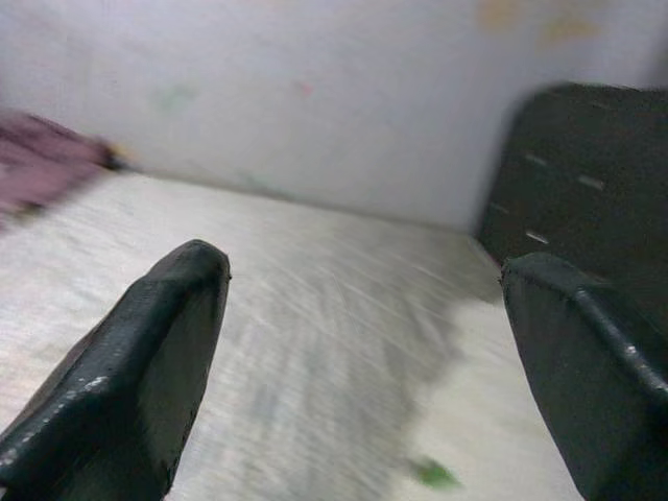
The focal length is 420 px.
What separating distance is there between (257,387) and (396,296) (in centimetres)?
47.1

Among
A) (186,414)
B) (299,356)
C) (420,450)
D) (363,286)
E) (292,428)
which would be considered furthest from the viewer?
(363,286)

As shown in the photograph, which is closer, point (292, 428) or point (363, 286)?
point (292, 428)

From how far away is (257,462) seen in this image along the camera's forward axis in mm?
560

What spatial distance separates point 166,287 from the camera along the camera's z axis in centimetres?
7.3

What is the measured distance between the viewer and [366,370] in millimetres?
777

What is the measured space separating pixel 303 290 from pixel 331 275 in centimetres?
12.5

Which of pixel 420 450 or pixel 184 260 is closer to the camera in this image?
pixel 184 260

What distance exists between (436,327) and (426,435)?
1.491 ft

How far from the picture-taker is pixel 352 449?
61.0 centimetres

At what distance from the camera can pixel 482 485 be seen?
1.462 ft

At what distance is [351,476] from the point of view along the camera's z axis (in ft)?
1.871

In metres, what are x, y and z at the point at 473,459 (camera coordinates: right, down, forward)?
(0.157, 0.237, 0.474)

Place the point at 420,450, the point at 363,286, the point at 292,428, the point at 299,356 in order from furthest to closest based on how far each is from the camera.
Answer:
the point at 363,286 > the point at 299,356 > the point at 292,428 > the point at 420,450

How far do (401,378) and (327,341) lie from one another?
157mm

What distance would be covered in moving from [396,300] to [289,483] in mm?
562

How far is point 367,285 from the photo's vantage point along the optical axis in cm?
107.8

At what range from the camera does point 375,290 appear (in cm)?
106.1

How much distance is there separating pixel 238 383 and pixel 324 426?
0.155 meters

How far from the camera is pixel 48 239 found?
996mm

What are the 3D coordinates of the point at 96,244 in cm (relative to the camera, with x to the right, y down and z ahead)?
(-56.0, -0.5, 101.0)

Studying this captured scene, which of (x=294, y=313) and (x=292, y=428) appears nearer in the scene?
(x=292, y=428)

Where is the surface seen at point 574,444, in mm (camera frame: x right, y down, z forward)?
(44, 36, 77)
